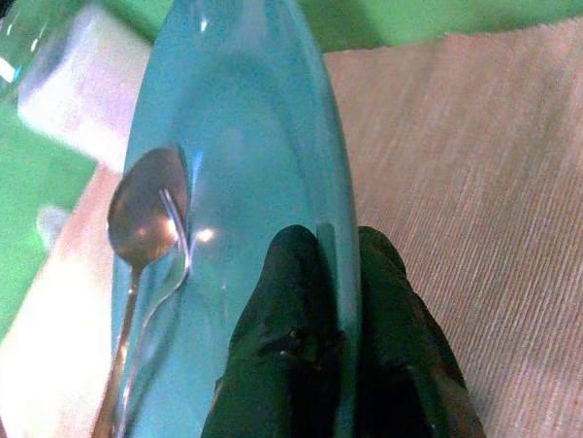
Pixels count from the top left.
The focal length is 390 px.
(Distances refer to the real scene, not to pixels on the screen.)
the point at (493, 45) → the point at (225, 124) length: 11.3 cm.
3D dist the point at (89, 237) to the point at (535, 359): 34.8 cm.
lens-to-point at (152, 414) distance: 16.1 cm.
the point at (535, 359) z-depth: 11.1 cm.
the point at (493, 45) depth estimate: 15.6 cm.
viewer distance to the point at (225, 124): 15.3 cm.
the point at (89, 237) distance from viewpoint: 35.2 cm.
